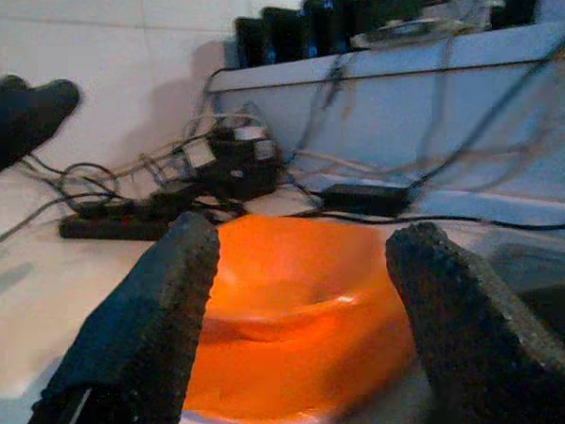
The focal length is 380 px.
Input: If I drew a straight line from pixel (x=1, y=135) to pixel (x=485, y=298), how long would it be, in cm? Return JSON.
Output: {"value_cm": 22.0}
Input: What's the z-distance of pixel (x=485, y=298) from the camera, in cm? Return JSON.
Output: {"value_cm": 6.8}
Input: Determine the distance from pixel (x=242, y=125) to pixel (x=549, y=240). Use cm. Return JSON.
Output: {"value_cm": 54.7}
